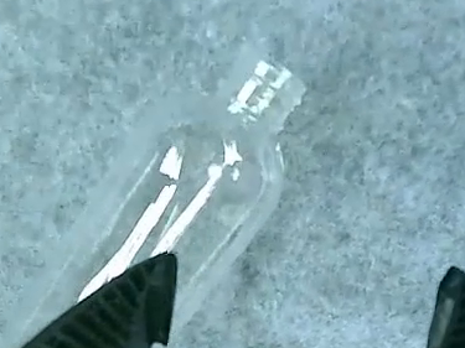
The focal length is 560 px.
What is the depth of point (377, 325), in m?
0.179
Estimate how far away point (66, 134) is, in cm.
16.5
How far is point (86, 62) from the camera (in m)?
0.157
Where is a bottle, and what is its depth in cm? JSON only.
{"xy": [191, 188], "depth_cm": 16.8}
